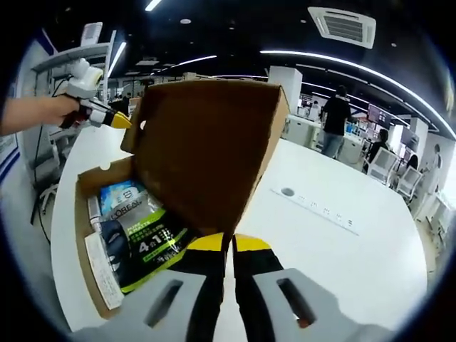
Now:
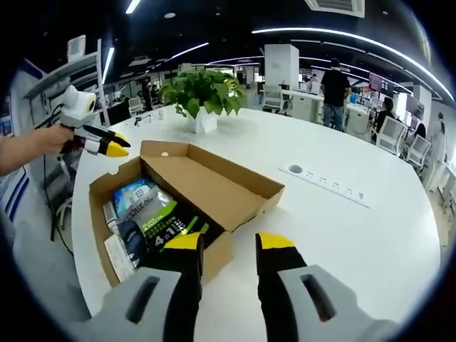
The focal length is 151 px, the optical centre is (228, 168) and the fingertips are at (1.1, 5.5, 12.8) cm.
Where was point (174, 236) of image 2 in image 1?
[161, 245]
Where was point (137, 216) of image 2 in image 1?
[123, 217]
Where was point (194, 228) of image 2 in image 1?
[182, 240]
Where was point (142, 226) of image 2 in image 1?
[126, 229]
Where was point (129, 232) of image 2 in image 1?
[112, 233]
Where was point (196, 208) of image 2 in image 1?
[186, 219]
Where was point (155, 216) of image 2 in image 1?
[142, 221]
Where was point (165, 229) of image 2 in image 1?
[151, 236]
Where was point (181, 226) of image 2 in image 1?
[168, 235]
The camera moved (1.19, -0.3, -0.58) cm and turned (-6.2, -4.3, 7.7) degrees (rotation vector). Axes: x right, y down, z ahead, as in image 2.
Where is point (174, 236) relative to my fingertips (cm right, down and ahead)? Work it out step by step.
In image 1: (161, 245)
Lens distortion: too large to triangulate
Depth ≈ 17.4 cm
Right of the camera ≈ -7.0 cm
Down from the camera ≈ 8.9 cm
From the fingertips = (right, down, depth) - fingertips = (-7.0, 8.9, 17.4) - (1.1, 5.5, 12.8) = (-8.1, 3.4, 4.6) cm
Between the fingers? no
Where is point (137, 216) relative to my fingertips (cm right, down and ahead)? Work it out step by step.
In image 1: (123, 217)
Lens distortion: too large to triangulate
Depth ≈ 21.6 cm
Right of the camera ≈ -15.6 cm
Down from the camera ≈ 8.2 cm
From the fingertips = (right, down, depth) - fingertips = (-15.6, 8.2, 21.6) - (1.1, 5.5, 12.8) = (-16.7, 2.7, 8.8) cm
Between the fingers? no
